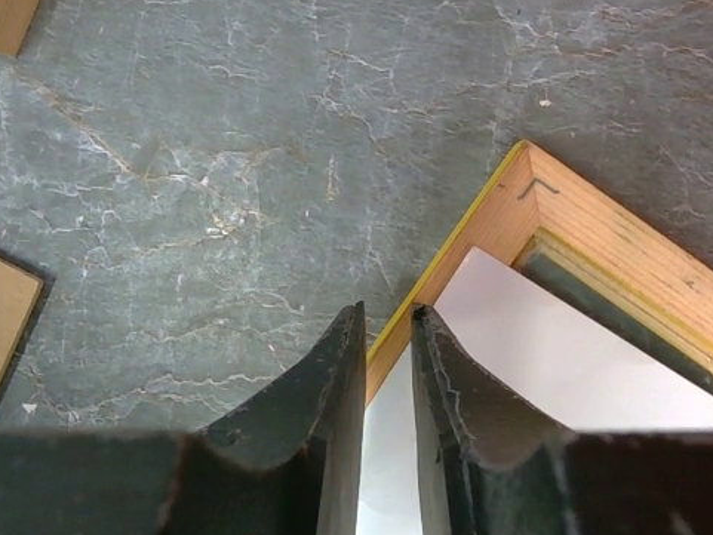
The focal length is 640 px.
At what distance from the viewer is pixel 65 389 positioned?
0.190 meters

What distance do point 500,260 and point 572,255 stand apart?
0.064 ft

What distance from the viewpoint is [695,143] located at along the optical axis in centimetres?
16.5

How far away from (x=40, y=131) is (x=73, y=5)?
0.036m

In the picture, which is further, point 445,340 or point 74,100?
point 74,100

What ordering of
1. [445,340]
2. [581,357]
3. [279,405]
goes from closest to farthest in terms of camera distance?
1. [279,405]
2. [445,340]
3. [581,357]

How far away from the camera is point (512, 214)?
169 millimetres

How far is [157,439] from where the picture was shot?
0.114ft

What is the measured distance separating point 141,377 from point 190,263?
0.036 m

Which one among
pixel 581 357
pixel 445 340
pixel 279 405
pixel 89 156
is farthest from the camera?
pixel 89 156

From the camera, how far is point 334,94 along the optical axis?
6.84 inches

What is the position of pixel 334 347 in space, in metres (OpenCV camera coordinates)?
(-0.004, 0.014, 0.113)

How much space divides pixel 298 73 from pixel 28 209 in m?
0.086

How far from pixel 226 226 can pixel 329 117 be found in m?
0.042

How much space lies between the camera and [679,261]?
0.539ft

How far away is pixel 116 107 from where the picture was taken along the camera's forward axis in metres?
0.180

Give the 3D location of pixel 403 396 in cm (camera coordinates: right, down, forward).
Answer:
(1.3, 3.5, 17.3)

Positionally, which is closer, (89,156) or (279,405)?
(279,405)

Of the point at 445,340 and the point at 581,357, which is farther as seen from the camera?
the point at 581,357

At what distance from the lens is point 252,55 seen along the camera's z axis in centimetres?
17.5

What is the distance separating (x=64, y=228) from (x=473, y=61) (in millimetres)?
123

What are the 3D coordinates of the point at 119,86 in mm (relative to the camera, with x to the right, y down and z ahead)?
(-65, -50, 180)

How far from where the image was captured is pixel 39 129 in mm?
183
